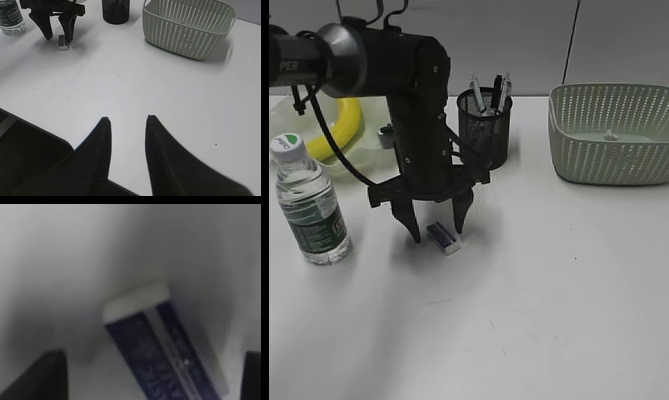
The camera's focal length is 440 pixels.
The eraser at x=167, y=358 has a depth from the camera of 12.4 cm.
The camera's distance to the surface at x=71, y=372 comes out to 14.5 cm.
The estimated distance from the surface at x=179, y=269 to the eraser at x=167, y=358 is 2.6 cm.
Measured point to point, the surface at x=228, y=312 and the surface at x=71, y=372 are 5.4 cm apart.
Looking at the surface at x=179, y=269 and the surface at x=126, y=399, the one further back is the surface at x=126, y=399.
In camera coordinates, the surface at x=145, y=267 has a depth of 12.7 cm.
